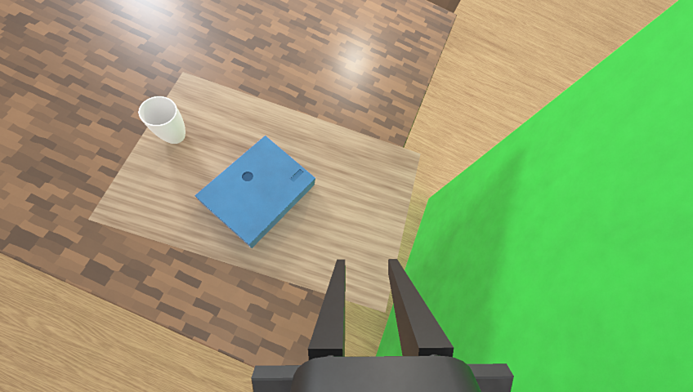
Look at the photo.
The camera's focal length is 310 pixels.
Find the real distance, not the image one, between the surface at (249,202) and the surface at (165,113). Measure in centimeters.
19.2 cm
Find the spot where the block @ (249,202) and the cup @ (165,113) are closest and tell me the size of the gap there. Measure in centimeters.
8.9 cm
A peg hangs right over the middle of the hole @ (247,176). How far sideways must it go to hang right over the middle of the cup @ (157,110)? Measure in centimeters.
14.4 cm
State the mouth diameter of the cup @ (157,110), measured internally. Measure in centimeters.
4.6 cm
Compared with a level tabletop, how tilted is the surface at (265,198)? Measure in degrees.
0 degrees
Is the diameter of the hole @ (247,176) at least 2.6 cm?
no
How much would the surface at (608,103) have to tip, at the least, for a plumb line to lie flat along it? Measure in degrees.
0 degrees
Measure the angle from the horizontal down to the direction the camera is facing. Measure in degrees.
68 degrees
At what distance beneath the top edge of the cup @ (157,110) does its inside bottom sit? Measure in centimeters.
6.0 cm
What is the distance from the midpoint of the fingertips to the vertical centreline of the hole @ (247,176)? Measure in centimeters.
19.7 cm
